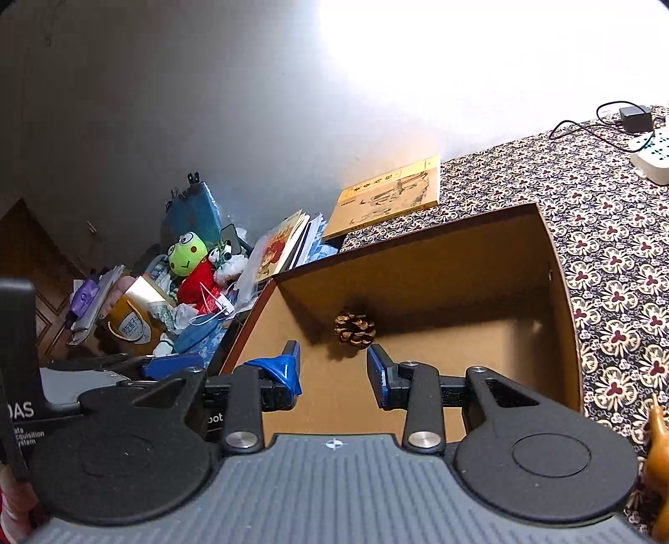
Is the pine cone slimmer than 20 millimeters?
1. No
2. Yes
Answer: 1
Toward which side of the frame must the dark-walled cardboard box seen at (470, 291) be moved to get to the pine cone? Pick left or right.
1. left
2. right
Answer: 1
